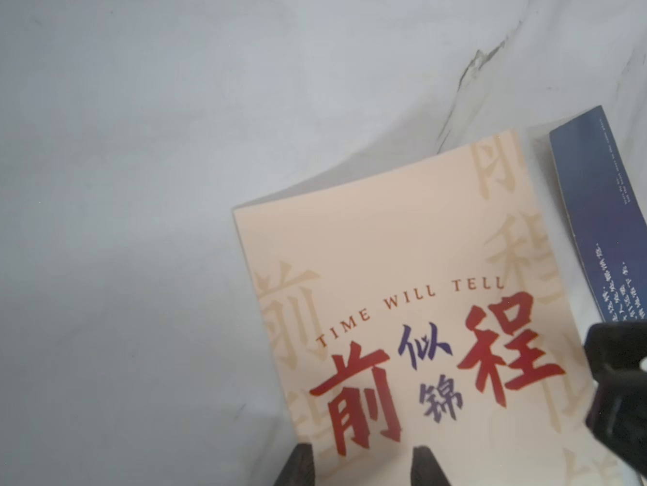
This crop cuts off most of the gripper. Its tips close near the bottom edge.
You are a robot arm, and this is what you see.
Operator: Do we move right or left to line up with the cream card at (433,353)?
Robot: right
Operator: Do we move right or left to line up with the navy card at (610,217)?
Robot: right
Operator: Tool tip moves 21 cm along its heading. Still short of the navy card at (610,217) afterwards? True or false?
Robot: False
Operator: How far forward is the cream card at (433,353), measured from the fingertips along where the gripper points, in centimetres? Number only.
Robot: 2.1
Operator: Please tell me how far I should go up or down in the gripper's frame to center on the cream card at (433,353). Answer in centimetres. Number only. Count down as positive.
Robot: -2.3
